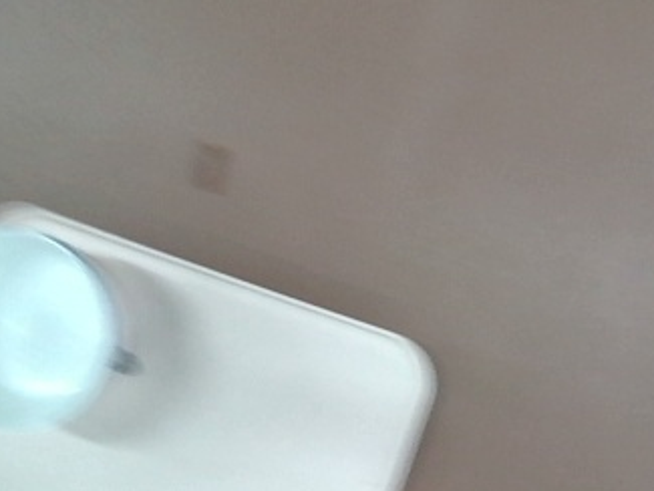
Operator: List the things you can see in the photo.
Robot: A tray, a round pale blue object, a small brownish patch, a grey-brown surface.
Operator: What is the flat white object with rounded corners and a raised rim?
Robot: It looks like a white tray.
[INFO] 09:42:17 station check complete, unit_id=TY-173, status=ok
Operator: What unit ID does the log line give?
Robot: The log line gives the unit ID as TY-173.
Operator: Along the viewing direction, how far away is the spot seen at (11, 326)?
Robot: ~52.9 centimetres
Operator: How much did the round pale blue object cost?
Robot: I can't tell its price from the photo.
